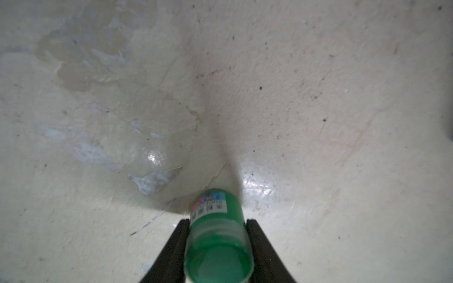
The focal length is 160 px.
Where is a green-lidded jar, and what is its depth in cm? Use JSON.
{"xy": [219, 255], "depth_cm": 6.7}
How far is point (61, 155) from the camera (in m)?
0.082
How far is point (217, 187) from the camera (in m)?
0.098
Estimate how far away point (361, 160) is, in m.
0.103
